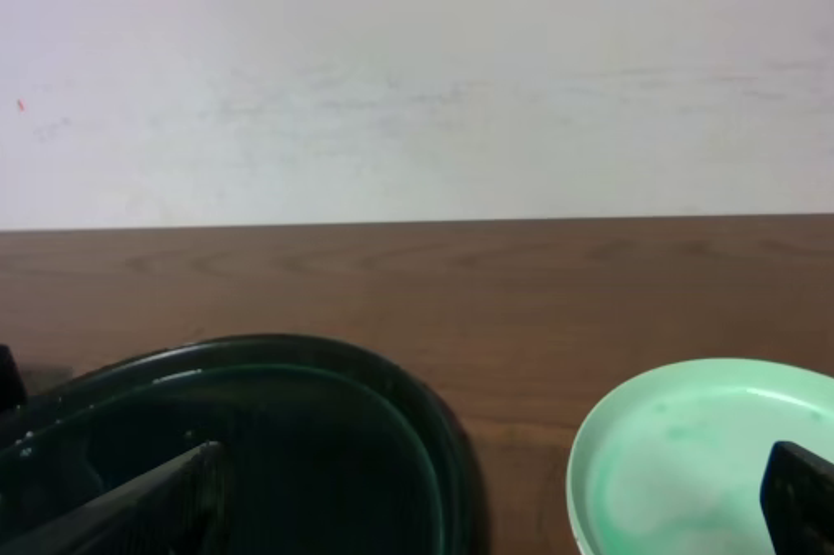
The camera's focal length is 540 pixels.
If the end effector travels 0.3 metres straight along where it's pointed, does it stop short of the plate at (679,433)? no
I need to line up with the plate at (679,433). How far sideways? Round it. right: 0.11 metres
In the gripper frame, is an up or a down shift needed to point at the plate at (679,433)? down
